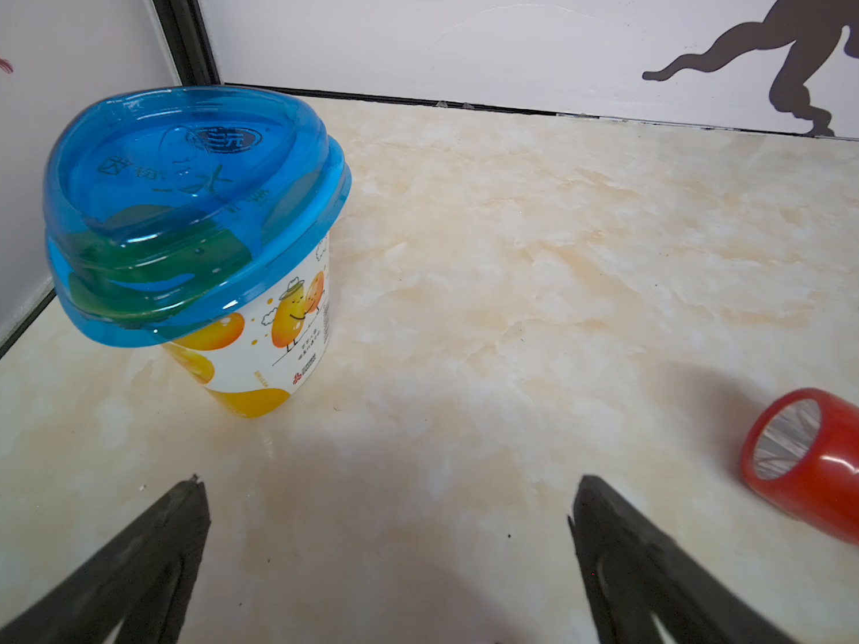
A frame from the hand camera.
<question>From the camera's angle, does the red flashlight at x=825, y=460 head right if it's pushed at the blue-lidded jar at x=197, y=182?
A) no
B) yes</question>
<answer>A) no</answer>
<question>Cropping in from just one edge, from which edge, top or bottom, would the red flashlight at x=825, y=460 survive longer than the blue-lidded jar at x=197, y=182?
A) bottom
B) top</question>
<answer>B) top</answer>
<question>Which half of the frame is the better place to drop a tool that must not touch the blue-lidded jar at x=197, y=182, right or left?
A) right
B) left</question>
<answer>A) right</answer>
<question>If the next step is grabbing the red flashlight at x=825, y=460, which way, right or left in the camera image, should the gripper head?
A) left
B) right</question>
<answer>B) right</answer>
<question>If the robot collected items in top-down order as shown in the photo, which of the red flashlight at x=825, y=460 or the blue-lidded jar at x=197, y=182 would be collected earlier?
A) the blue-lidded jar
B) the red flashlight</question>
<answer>A) the blue-lidded jar</answer>
